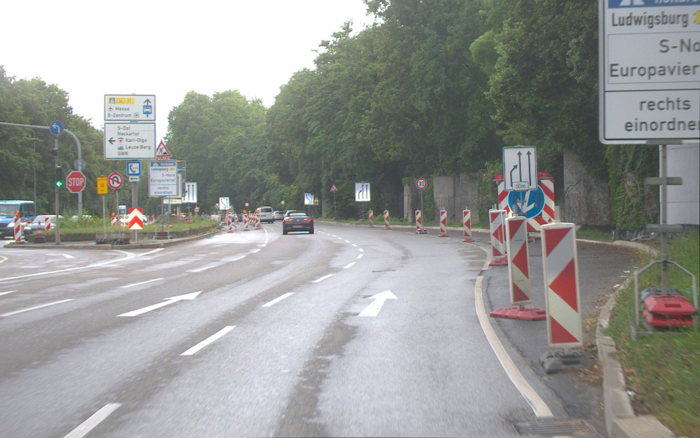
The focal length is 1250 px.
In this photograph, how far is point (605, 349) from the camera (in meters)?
11.8

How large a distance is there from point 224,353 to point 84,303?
664 centimetres

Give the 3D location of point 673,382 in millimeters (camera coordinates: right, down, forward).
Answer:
(2338, 1198, 8979)

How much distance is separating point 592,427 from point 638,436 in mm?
1084

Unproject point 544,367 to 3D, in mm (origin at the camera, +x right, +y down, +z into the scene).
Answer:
(1727, 1328, 10954)

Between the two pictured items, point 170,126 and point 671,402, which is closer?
point 671,402

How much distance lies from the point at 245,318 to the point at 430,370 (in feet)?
16.9

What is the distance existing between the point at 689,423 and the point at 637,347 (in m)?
3.21

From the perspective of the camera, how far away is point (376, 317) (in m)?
15.9

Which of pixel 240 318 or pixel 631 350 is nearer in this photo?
pixel 631 350

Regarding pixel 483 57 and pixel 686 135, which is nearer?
pixel 686 135

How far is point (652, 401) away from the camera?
818 centimetres

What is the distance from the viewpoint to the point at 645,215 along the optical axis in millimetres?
46839

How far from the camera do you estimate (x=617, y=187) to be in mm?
54548

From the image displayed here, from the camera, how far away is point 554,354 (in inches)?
434

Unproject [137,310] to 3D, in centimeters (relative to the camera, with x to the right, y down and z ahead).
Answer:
(-289, 131, 1720)

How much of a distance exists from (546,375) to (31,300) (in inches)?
405

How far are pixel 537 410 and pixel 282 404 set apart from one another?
1.84 meters

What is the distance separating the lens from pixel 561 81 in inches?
2115

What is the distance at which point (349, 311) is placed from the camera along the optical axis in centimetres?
1686

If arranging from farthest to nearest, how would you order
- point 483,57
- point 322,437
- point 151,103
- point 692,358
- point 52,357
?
point 483,57 > point 151,103 > point 52,357 > point 692,358 > point 322,437

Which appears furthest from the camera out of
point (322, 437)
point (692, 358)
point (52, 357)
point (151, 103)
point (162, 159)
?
point (162, 159)

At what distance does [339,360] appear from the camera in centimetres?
1156
